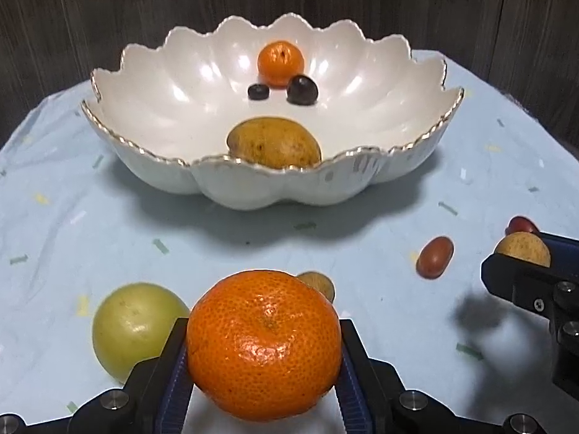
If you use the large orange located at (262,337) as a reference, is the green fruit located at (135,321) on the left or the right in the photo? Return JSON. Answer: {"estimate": "left"}
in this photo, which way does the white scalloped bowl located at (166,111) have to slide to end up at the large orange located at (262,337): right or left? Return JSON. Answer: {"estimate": "right"}
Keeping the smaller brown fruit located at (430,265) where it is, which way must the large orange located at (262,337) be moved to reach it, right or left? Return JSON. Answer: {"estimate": "right"}
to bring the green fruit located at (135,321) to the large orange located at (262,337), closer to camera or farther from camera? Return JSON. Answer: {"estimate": "closer"}
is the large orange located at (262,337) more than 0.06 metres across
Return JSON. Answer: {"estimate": false}
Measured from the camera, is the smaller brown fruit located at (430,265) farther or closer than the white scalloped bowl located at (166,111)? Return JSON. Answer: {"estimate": "closer"}
